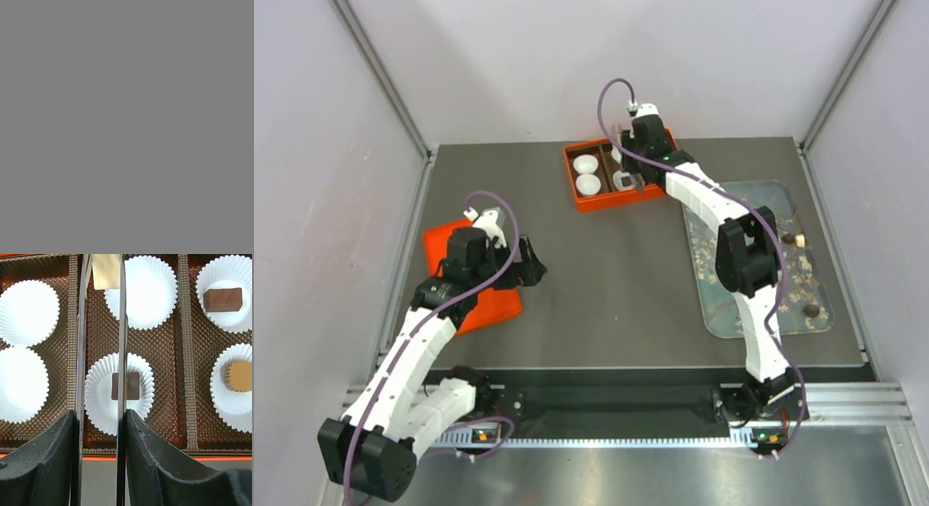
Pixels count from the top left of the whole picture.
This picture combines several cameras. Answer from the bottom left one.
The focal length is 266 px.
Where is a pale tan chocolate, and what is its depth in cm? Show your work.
Position in the image: (107, 263)
Endpoints: (92, 265), (119, 263)
Size in the image = √((119 − 92)² + (265 − 263)²) = 27 px
Real size ≈ 1.5 cm
Distance from the camera = focal length × real size / size in the image = 266 × 1.5 / 27 = 14.8 cm
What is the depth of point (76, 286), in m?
0.251
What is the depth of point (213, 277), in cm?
26.2
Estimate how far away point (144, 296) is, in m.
0.260
